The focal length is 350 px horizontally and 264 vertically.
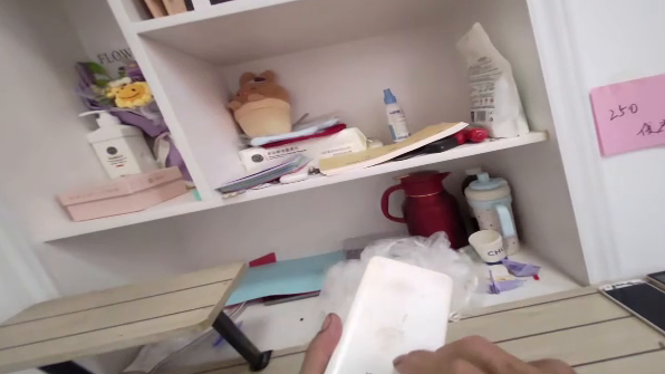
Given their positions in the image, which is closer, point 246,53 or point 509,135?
point 509,135

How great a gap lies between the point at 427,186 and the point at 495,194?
0.492ft

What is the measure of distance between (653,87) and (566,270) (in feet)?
1.449

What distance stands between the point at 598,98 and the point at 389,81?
461mm

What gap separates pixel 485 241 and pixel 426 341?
53.5 cm

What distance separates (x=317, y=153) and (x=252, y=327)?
0.475 m

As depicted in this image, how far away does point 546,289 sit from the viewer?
24.59 inches

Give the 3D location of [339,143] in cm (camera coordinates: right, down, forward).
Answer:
(1.6, -12.4, 74.0)

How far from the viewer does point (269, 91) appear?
79.2 cm

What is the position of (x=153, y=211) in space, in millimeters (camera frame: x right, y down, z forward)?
(-309, 54, 647)

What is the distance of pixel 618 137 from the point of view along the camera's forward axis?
0.503 m

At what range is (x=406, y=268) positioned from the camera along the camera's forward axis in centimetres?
32.0

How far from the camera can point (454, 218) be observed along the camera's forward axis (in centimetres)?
83.6

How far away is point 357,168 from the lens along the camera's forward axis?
0.570 metres

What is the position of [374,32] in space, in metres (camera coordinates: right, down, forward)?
(0.095, -0.470, 0.760)

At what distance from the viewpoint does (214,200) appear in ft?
1.938

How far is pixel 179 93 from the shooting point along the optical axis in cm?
59.3

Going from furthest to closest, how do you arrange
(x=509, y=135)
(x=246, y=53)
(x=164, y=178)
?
(x=246, y=53) > (x=164, y=178) > (x=509, y=135)

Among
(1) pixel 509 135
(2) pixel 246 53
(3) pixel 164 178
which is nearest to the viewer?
(1) pixel 509 135

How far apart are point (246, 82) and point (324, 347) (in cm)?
74.4

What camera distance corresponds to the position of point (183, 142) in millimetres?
560

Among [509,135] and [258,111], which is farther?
[258,111]
